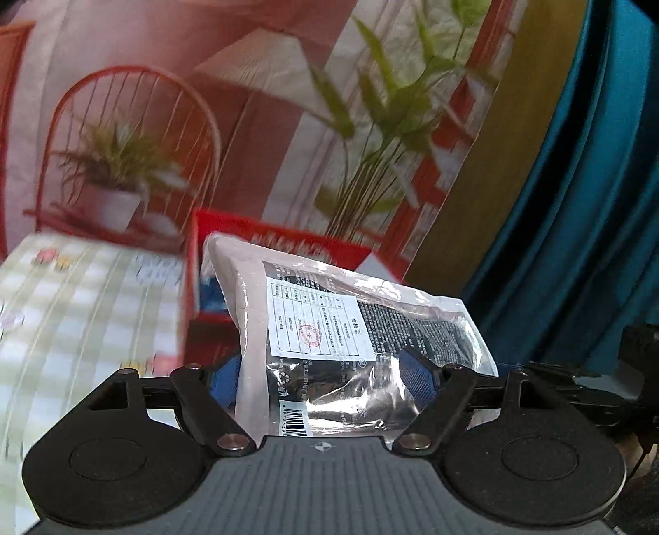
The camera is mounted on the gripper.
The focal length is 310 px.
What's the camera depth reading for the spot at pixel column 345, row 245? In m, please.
about 0.488 meters

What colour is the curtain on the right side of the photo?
The curtain is teal blue.

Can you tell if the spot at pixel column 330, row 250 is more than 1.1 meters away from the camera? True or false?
false

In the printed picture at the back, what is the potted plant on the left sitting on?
The potted plant is sitting on a chair.

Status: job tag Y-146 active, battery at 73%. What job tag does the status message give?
The job tag is Y-146.

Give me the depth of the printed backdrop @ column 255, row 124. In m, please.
about 0.494 meters

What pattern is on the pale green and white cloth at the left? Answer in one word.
Checked

